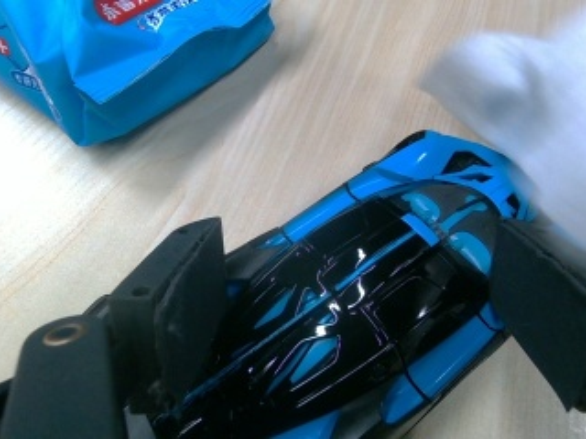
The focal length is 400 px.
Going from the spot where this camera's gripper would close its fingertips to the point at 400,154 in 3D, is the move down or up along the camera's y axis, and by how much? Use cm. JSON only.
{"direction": "up", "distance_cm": 3.0}

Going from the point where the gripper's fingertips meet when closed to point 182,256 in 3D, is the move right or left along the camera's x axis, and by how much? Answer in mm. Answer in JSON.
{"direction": "left", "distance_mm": 39}

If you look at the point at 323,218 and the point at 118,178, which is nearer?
the point at 323,218

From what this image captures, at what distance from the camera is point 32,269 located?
14.4 centimetres

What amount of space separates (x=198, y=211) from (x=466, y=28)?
0.582 ft

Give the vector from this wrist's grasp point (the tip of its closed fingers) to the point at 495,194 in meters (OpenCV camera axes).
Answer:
(0.045, -0.015, 0.006)

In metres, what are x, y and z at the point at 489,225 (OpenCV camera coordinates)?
(0.055, 0.002, 0.107)

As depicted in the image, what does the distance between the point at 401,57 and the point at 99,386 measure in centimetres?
19.9

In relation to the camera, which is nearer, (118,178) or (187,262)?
(187,262)

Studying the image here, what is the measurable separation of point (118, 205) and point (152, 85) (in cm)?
4.9

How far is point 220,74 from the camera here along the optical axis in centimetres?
19.1

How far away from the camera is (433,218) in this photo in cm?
11.2

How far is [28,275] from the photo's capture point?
143mm

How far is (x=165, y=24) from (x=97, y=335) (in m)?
0.135

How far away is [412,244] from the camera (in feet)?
0.333

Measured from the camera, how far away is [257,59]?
0.205 metres

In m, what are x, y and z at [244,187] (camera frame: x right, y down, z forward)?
(-0.019, -0.013, 0.159)

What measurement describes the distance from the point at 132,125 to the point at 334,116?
8.5 centimetres

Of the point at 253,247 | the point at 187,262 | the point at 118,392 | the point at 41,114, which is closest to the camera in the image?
the point at 118,392

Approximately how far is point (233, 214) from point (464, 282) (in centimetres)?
8.8

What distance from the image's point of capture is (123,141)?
0.177 meters

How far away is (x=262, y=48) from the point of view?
0.210 m

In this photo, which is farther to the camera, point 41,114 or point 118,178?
point 41,114

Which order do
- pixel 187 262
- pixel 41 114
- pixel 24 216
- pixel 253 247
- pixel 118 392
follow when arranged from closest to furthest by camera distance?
pixel 118 392 < pixel 187 262 < pixel 253 247 < pixel 24 216 < pixel 41 114

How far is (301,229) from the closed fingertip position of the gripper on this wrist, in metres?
0.016

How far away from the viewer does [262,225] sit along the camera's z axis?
0.487 feet

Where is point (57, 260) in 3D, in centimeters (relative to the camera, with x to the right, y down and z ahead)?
(-8.3, 1.5, 14.6)
